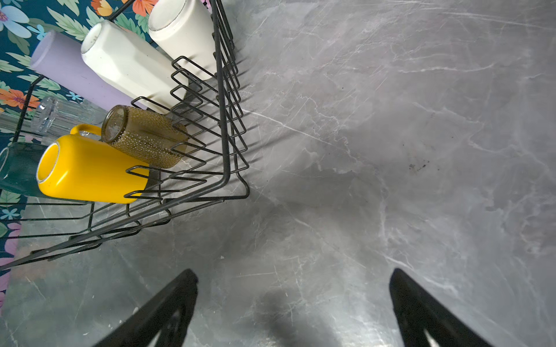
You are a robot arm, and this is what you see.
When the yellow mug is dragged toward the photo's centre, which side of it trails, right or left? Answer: left
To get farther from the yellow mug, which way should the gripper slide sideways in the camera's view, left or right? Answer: right
